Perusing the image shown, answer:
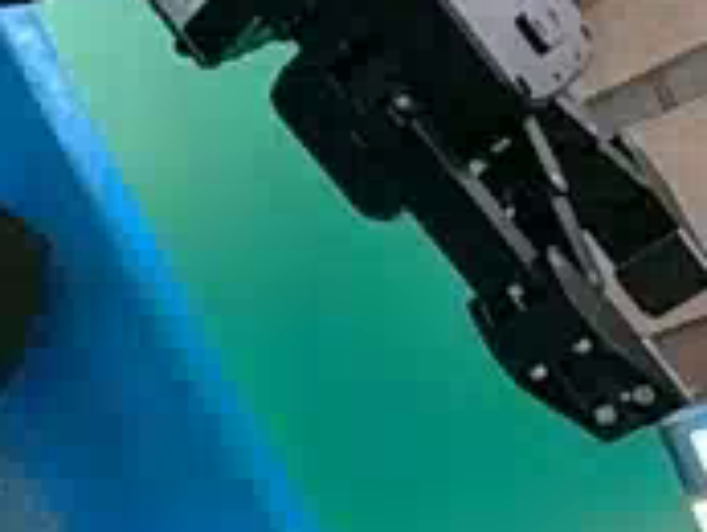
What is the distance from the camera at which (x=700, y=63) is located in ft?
7.57

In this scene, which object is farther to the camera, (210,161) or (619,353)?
(210,161)

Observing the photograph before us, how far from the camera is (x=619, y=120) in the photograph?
2.46 metres

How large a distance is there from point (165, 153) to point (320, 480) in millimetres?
211

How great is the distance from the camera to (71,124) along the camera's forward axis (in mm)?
324

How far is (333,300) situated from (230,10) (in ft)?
1.31

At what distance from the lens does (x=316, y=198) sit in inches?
26.04

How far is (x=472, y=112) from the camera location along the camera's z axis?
209mm

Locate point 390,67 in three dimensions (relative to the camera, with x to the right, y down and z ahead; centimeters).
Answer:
(0.9, -4.6, 21.1)

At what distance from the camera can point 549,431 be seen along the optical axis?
83.7cm

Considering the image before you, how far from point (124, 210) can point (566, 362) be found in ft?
0.60

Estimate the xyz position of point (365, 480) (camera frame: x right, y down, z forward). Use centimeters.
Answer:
(0.9, 13.6, 55.6)

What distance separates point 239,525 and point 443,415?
1.201ft

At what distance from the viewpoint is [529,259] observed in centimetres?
20.5

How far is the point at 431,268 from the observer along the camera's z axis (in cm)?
77.2

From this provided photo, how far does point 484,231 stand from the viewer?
20.8cm

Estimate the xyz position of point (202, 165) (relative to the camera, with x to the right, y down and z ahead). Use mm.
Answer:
(-90, -60, 561)

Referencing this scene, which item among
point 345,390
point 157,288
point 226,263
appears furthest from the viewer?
point 345,390

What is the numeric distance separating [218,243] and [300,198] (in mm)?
114

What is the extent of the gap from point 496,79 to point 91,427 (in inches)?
8.58

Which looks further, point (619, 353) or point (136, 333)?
point (136, 333)

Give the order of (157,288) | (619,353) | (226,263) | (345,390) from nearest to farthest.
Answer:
(619,353)
(157,288)
(226,263)
(345,390)

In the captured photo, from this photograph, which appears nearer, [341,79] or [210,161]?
[341,79]
